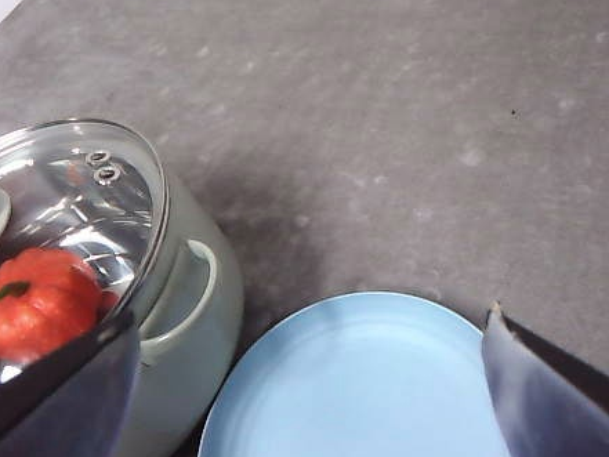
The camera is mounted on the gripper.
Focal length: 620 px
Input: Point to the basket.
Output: I can't spot any basket.
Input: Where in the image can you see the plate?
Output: x=363, y=417
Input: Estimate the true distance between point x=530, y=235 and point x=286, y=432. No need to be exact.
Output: roughly 0.21 m
